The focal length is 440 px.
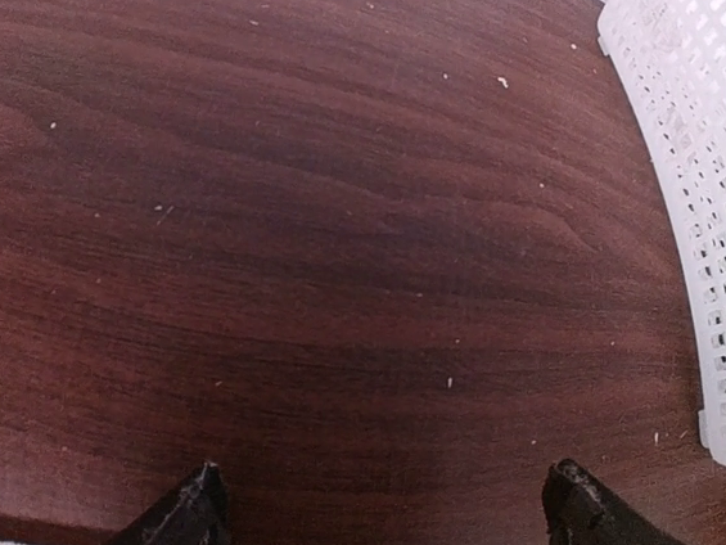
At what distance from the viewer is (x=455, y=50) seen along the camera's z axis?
6.92 inches

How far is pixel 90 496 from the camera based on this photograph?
0.283 ft

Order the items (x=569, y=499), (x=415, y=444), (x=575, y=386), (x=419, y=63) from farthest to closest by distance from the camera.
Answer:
1. (x=419, y=63)
2. (x=575, y=386)
3. (x=415, y=444)
4. (x=569, y=499)

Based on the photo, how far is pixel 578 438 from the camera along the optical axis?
0.444 ft

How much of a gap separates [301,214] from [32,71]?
0.113 metres

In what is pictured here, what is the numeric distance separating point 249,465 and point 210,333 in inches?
1.42

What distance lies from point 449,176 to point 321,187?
47 mm

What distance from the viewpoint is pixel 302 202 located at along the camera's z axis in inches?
5.10

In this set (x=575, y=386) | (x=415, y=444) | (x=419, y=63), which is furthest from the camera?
(x=419, y=63)

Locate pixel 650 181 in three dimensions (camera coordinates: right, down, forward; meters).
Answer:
(0.156, -0.048, 0.198)

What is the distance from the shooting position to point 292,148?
134 millimetres

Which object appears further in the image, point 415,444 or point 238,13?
point 238,13

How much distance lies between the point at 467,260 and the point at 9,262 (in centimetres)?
14.2

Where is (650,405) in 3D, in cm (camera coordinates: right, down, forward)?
(12.1, 5.8, 15.1)

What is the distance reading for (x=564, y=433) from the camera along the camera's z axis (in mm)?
134

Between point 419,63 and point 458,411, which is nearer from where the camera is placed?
point 458,411

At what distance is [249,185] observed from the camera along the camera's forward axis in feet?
0.413

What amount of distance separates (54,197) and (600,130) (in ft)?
0.781

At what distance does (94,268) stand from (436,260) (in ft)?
0.337

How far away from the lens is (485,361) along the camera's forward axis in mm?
133

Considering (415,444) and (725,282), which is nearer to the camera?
(415,444)

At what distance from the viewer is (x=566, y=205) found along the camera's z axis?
0.548 feet

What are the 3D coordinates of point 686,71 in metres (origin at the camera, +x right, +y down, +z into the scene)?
(0.156, -0.097, 0.154)
